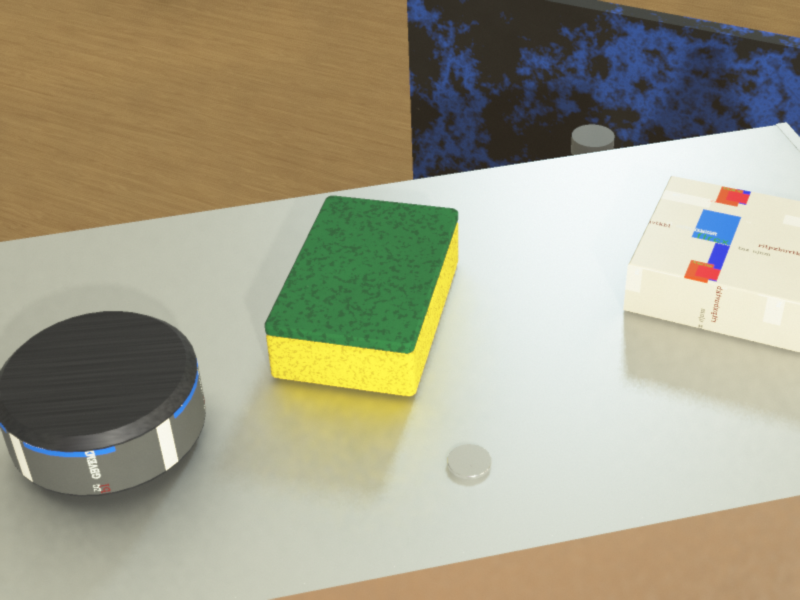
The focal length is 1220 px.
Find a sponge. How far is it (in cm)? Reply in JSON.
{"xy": [364, 295], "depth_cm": 54.9}
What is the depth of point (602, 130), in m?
0.873
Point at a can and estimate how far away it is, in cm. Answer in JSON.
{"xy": [101, 403], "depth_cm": 49.6}
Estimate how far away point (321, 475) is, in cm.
50.9
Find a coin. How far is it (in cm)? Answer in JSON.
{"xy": [469, 461], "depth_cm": 50.9}
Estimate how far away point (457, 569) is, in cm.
47.4
